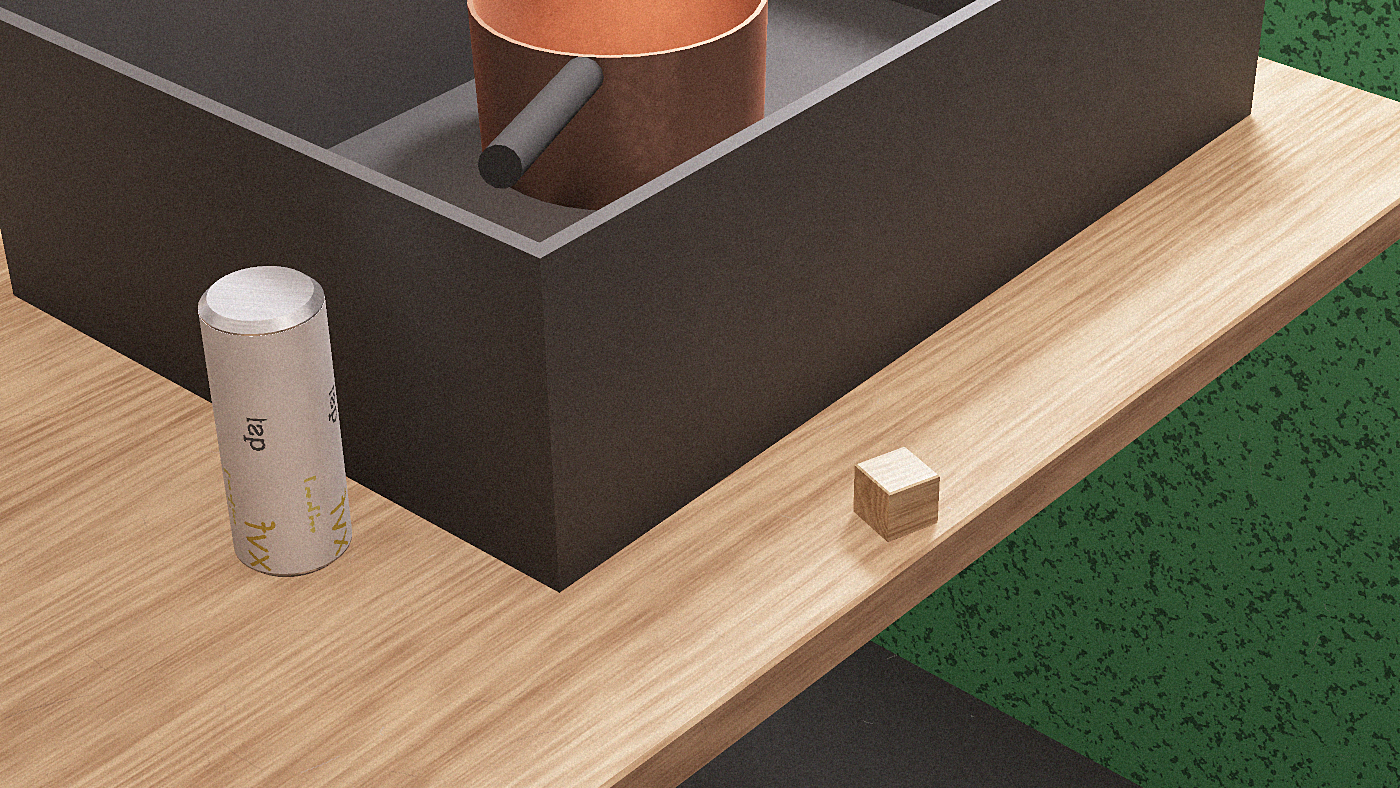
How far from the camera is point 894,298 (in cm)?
118.6

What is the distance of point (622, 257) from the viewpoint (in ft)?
3.289

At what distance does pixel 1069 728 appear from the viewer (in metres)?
2.037

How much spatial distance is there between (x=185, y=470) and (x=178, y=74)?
0.266m

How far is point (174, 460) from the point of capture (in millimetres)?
1143

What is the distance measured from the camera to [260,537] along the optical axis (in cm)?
105.1

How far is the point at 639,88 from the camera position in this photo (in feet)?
4.243

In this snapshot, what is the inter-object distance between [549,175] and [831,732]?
865 millimetres

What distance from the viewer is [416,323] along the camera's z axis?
1038 millimetres

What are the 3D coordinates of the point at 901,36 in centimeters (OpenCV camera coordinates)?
(12.8, -22.7, 152.1)

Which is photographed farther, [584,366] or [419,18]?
[419,18]

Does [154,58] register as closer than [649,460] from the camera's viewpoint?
No

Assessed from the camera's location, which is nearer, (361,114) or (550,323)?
(550,323)

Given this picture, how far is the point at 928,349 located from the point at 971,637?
89.6 cm

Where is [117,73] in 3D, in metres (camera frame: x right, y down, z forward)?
(-0.270, -0.149, 1.110)

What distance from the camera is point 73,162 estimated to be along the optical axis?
1.172m

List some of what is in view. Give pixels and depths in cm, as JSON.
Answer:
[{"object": "can", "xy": [276, 419], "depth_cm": 101.5}]

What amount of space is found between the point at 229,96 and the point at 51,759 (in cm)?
47.8
